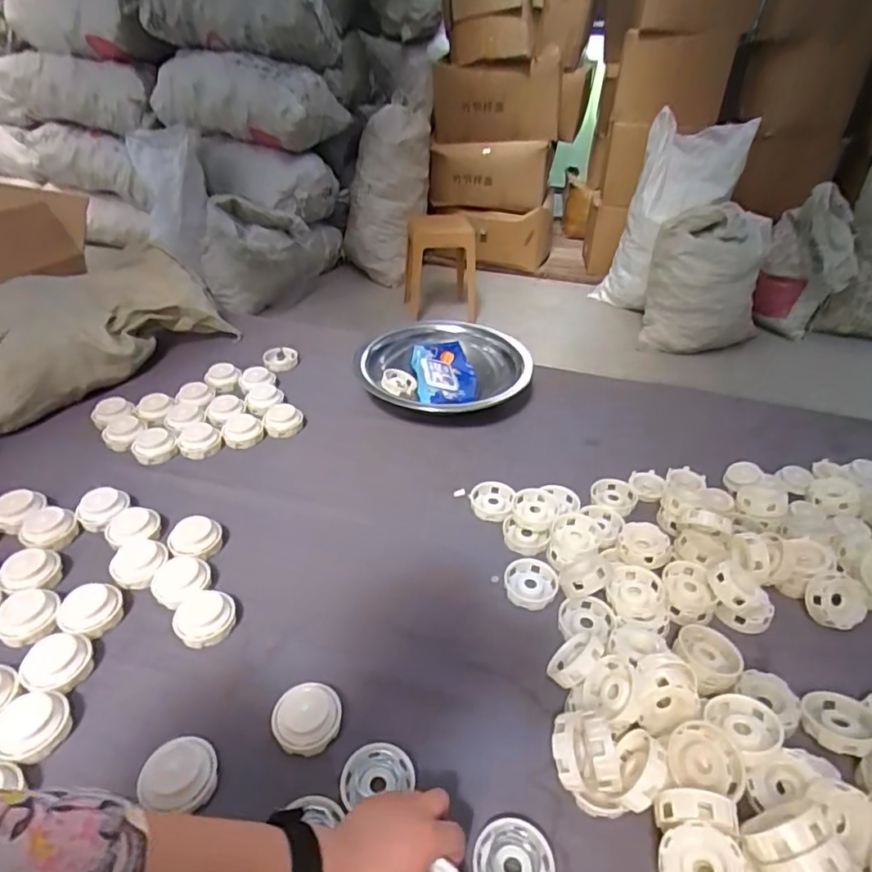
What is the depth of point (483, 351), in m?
0.960
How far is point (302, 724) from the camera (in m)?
0.519
